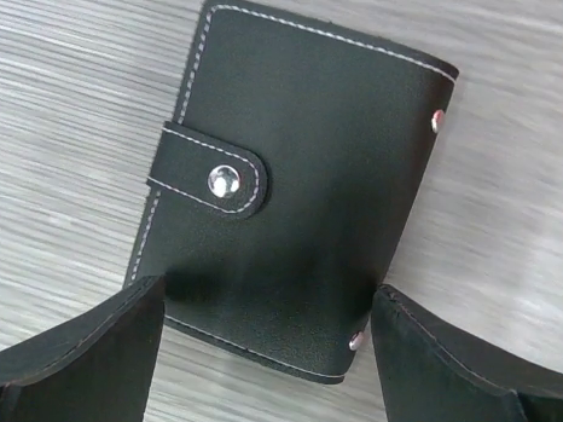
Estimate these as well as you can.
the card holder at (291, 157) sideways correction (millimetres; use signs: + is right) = 8
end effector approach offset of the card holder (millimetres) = 25
